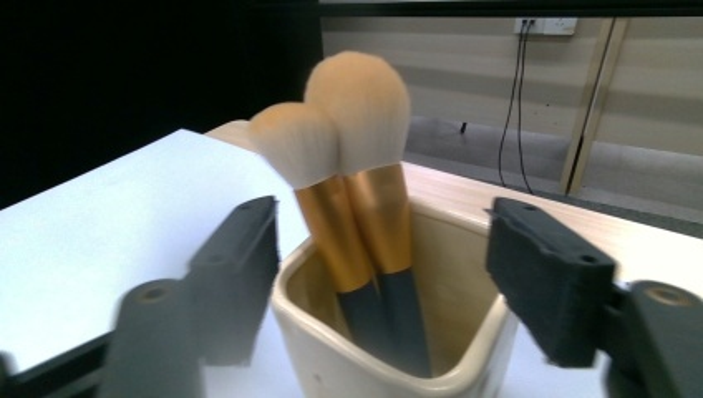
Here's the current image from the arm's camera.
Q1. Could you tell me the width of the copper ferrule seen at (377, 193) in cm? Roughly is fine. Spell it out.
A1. Two centimetres.

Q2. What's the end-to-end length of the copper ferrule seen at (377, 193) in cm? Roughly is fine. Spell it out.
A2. Four centimetres.

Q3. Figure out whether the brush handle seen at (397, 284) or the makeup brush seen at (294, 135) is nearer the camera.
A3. The makeup brush.

